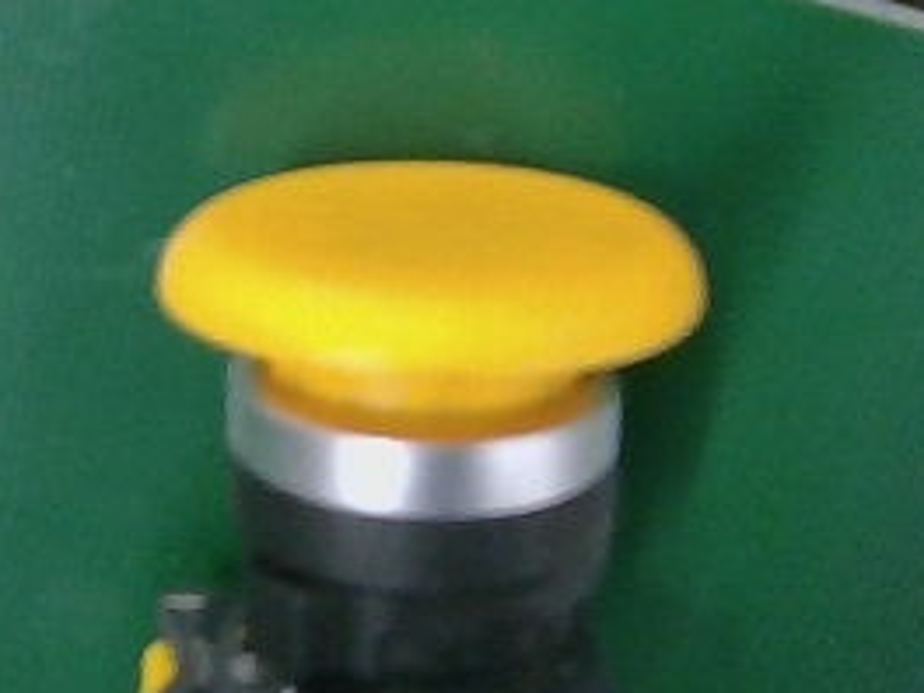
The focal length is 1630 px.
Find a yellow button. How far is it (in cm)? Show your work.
Location: (418, 299)
Endpoints: (162, 299), (705, 299)
Apparent size = 705 − 162 = 543 px
Physical size ≈ 4.2 cm
Distance = focal length × physical size ÷ apparent size = 1630 × 4.2 ÷ 543 = 12.6 cm
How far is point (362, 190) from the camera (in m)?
0.132
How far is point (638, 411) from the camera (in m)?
0.141
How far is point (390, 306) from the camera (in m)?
0.117
